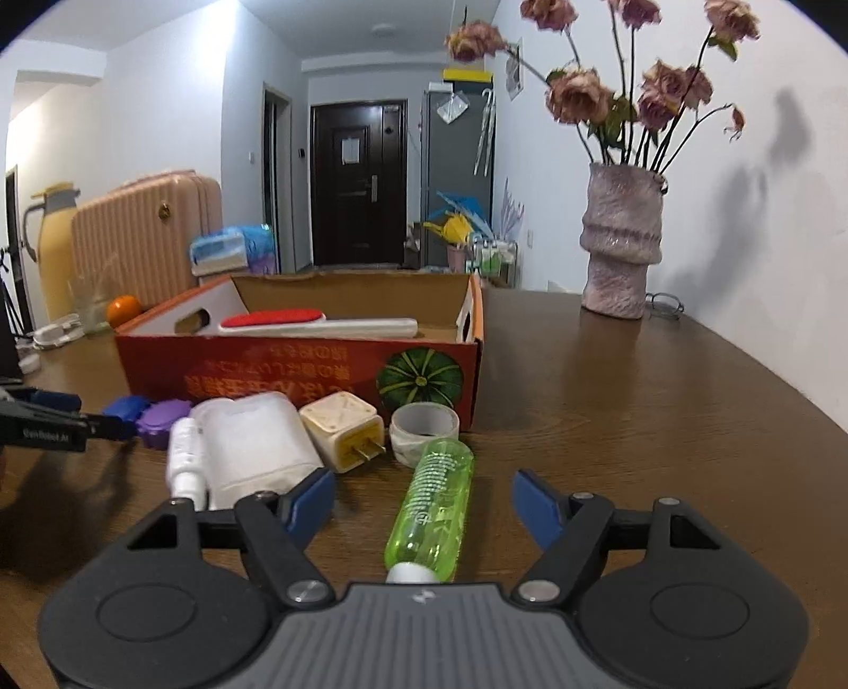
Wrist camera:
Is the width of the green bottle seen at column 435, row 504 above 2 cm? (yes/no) yes
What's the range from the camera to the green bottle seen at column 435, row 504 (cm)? approximately 18.0 cm
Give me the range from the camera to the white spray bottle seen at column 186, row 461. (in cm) approximately 20.5 cm
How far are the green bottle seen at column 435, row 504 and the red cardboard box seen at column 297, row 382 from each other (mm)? approximately 157 mm
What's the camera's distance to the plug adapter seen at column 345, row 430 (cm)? approximately 23.6 cm
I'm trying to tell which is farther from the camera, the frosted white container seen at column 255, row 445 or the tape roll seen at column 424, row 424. the tape roll
